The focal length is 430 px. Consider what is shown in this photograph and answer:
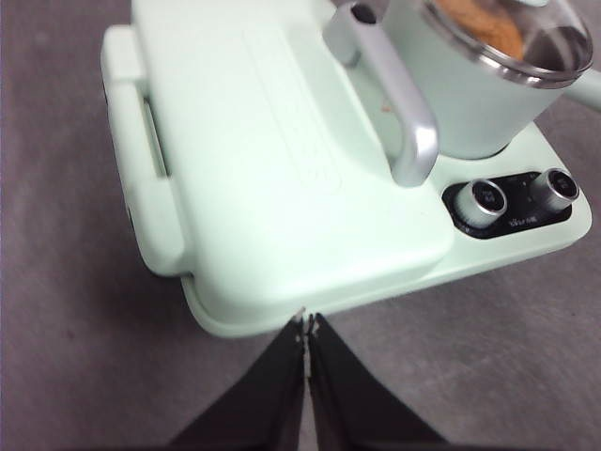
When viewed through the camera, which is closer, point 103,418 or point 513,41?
point 103,418

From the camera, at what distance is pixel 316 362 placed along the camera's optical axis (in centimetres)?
9.8

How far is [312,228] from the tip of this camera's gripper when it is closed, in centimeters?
12.3

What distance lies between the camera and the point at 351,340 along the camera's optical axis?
0.312m

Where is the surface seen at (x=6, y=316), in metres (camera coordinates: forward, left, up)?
(0.258, 0.182, -0.054)

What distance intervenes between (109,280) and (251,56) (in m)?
0.182

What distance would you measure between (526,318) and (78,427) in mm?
340

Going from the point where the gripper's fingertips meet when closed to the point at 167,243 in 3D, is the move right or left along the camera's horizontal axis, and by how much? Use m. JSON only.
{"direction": "left", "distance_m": 0.075}

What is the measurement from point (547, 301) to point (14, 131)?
457 millimetres

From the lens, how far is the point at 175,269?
0.231 m

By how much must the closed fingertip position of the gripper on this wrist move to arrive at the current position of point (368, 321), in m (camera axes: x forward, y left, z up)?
(0.200, -0.045, -0.043)

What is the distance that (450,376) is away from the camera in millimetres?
320

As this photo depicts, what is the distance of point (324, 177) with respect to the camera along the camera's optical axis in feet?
0.865

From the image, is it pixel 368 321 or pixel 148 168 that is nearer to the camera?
pixel 148 168

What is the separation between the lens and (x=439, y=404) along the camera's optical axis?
1.006ft

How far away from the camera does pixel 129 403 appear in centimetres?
25.4

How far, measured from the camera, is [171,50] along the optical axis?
0.935 feet

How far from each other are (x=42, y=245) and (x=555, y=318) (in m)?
0.408

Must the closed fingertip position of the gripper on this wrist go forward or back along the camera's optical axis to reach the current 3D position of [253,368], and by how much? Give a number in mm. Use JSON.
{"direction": "back", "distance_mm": 34}

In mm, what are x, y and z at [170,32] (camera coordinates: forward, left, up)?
(293, 94, 132)

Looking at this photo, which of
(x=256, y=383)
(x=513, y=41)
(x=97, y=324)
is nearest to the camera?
(x=256, y=383)

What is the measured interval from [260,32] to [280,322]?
0.701ft

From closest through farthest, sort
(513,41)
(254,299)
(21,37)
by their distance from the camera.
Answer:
1. (254,299)
2. (513,41)
3. (21,37)

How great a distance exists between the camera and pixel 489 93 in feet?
0.993

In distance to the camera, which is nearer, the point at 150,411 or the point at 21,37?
the point at 150,411

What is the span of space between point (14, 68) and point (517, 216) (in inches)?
16.75

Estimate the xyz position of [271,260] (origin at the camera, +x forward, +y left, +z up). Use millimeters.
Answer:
(226, 19, -18)
